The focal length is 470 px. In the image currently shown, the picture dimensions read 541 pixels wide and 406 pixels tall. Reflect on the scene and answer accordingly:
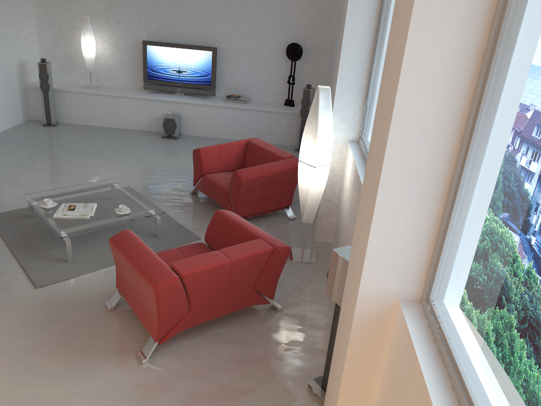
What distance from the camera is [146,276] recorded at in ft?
10.5

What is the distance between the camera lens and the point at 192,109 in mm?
8567

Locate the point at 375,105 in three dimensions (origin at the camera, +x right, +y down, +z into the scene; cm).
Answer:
(94, -86, 417)

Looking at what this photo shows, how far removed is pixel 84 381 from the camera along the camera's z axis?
3.18m

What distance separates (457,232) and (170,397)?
2191mm

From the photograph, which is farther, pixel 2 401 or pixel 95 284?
pixel 95 284

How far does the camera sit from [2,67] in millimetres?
7849

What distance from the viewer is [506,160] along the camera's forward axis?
5.21 feet

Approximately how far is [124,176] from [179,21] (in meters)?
3.53

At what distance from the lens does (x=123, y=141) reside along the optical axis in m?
8.06

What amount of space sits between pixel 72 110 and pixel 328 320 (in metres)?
6.86

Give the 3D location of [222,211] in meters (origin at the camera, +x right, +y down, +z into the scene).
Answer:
(-0.44, 0.08, 4.23)

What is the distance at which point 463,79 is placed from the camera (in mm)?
1850

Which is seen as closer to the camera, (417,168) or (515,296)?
(515,296)

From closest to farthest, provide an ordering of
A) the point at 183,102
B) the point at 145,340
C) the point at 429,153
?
the point at 429,153, the point at 145,340, the point at 183,102

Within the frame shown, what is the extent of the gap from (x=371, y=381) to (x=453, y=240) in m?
0.96

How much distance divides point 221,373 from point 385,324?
1508mm

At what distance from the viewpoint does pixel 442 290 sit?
6.77 ft

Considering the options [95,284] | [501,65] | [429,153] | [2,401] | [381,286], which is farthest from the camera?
[95,284]

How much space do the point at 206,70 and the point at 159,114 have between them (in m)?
1.20

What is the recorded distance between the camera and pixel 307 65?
8717 millimetres

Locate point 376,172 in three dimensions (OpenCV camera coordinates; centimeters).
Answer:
(48, -14, 213)

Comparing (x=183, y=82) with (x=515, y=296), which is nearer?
(x=515, y=296)
